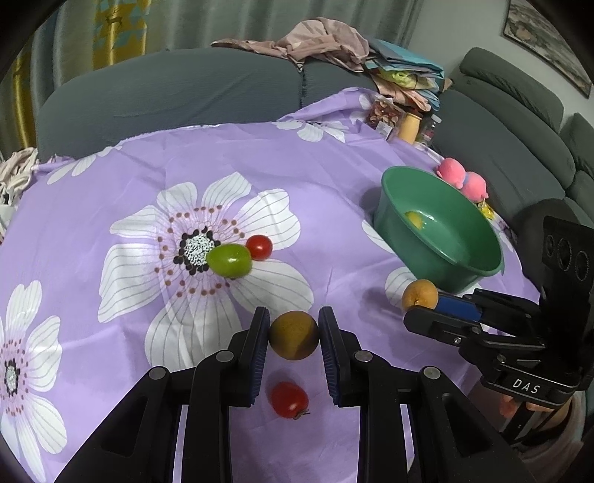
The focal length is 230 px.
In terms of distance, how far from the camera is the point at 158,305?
0.174 meters

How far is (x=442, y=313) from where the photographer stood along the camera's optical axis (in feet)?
0.400

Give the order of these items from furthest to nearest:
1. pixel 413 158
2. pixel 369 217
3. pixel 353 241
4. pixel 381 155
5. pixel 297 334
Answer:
pixel 413 158 → pixel 381 155 → pixel 369 217 → pixel 353 241 → pixel 297 334

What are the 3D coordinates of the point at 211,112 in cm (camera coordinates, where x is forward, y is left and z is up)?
(46.2, 21.0, 35.4)

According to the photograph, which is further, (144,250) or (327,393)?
(144,250)

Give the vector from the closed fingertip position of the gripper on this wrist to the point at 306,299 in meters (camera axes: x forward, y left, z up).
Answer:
(0.093, -0.011, -0.010)

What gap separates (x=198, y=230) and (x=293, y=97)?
0.527 meters

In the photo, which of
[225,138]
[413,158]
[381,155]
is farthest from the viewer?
[413,158]

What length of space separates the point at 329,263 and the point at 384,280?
2.43 inches

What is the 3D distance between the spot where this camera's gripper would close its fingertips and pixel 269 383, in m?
0.083

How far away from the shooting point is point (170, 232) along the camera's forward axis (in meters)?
0.212

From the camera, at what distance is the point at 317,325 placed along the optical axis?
11.5 centimetres

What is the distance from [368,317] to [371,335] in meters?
0.020

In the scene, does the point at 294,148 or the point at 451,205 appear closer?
the point at 451,205

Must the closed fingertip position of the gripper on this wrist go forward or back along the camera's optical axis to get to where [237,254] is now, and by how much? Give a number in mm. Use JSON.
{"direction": "forward", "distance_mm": 78}

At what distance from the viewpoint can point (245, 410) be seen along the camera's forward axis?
14.5cm

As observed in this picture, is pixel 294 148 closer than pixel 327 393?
No

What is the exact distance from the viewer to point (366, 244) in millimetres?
252

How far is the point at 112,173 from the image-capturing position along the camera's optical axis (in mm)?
277

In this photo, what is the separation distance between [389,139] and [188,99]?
58.7 centimetres

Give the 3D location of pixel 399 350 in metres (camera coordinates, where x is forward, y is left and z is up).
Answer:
(0.191, -0.100, -0.093)

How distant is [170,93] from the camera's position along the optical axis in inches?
15.07

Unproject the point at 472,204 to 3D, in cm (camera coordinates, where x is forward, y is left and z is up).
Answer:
(28.6, -29.0, 8.1)

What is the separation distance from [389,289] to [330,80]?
633 mm

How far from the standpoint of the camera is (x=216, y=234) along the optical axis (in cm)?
23.4

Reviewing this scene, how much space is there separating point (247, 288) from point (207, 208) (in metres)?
0.099

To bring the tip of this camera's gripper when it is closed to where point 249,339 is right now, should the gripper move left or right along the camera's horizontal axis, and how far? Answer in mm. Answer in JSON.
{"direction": "left", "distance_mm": 19}
